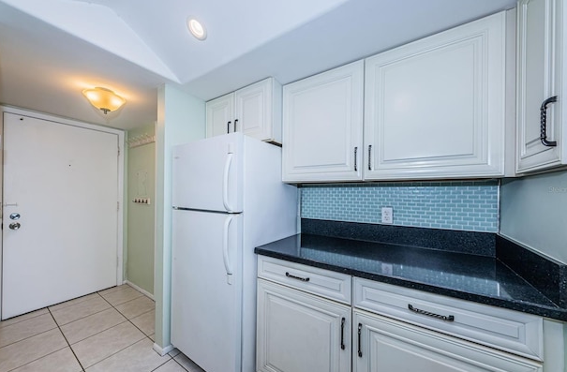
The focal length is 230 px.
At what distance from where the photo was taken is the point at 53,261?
8.34 feet

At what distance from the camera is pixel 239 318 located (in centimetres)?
143

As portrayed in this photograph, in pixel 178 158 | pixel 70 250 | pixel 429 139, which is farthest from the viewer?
pixel 70 250

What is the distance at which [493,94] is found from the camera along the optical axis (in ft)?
3.64

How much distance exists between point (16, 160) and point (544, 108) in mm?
3881

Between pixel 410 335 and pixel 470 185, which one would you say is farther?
pixel 470 185

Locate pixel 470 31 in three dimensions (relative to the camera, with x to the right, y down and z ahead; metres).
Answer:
(0.92, -0.76, 1.16)

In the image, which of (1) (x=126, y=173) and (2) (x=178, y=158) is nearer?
(2) (x=178, y=158)

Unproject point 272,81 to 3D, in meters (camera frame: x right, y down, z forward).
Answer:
(-0.08, -0.75, 1.68)

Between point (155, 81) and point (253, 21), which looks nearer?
point (253, 21)

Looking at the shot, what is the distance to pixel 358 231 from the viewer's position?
1740 millimetres

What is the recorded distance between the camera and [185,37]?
1460 mm

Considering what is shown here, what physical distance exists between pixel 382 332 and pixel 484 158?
0.96m

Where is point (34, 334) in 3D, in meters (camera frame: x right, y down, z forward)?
(-2.22, 1.33, 2.02)

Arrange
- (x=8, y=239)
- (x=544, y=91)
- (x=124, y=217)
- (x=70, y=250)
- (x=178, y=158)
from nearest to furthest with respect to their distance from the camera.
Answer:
(x=544, y=91) → (x=178, y=158) → (x=8, y=239) → (x=70, y=250) → (x=124, y=217)

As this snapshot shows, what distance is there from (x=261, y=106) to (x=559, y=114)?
149cm

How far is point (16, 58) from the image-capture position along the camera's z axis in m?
1.48

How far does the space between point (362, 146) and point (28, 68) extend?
235cm

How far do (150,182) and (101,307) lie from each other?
1.47m

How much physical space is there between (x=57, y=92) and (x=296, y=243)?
2398 mm

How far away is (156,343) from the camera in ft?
6.11

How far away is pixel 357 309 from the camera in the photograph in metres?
1.13

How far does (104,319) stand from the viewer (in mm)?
2285
